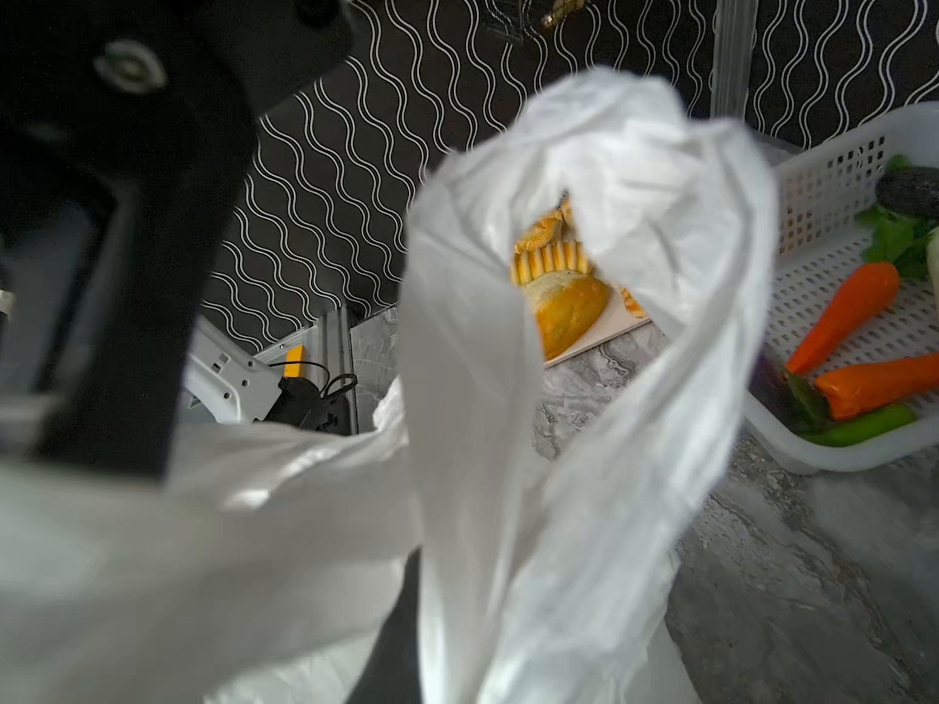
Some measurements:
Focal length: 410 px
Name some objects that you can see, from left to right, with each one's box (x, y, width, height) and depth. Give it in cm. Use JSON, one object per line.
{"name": "yellow bread", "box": [523, 270, 87, 90], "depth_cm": 47.9}
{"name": "orange carrot", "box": [786, 262, 115, 113], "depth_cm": 37.1}
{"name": "green pepper", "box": [800, 404, 117, 43], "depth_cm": 31.7}
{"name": "green leafy vegetable", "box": [855, 156, 82, 124], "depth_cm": 38.8}

